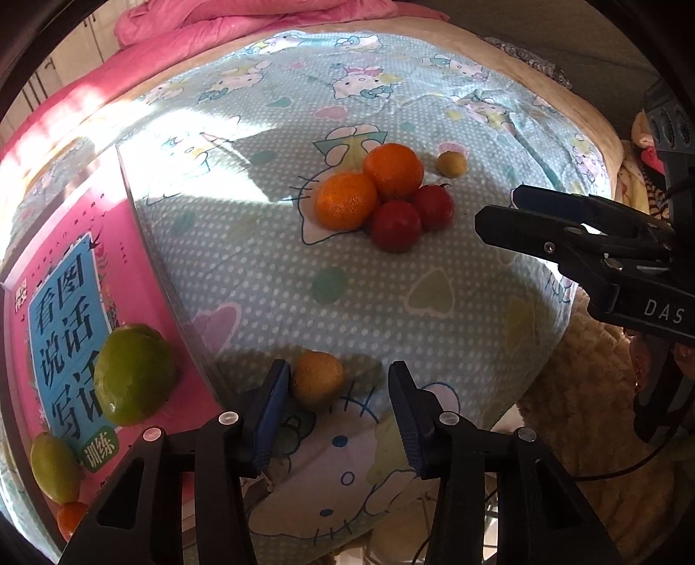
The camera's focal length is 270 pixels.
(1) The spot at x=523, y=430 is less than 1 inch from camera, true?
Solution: no
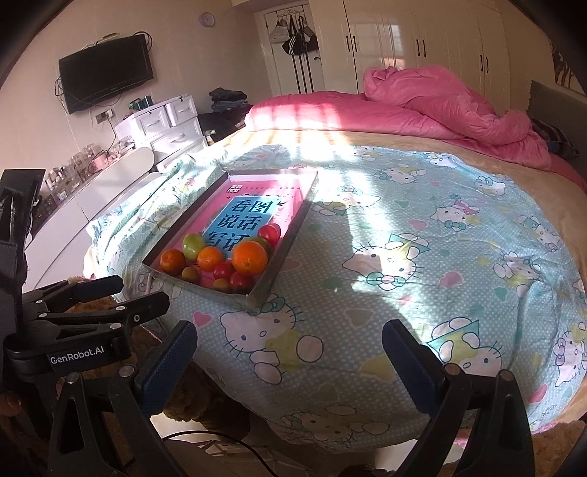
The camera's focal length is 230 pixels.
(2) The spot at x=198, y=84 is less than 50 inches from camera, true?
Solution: no
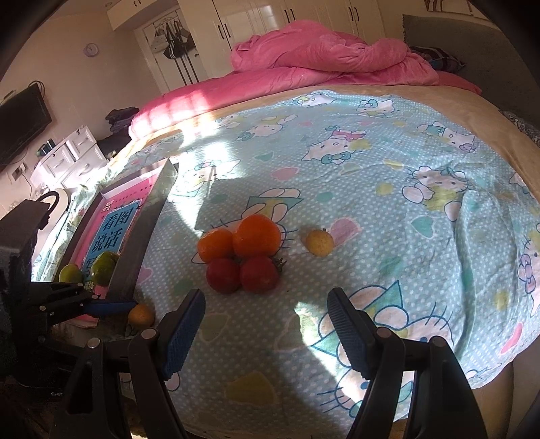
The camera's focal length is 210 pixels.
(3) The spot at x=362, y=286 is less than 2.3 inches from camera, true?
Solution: no
